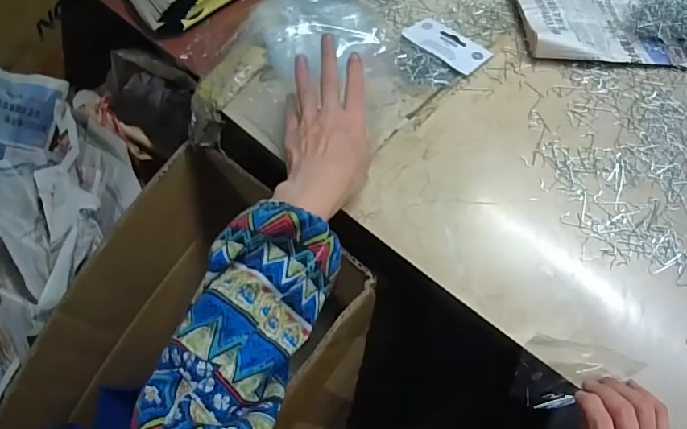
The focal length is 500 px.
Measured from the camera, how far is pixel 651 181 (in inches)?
16.84

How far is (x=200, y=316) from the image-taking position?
345mm

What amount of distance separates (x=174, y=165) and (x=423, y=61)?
1.059ft

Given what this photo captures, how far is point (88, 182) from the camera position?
2.556 ft

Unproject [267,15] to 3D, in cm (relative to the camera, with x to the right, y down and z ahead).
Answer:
(-10.7, -25.0, 59.3)

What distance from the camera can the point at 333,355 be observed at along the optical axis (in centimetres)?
48.3

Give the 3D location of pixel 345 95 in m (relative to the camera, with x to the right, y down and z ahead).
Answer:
(-0.002, -0.113, 0.466)

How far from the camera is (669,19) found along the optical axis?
1.550 ft

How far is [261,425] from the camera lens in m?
0.306

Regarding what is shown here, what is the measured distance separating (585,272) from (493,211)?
0.335 feet

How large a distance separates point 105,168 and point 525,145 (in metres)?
0.661

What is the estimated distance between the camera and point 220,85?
0.554 meters

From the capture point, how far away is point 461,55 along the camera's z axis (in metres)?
0.531

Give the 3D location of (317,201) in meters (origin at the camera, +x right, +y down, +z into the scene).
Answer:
(-0.021, -0.011, 0.404)

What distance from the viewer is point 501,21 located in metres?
0.556
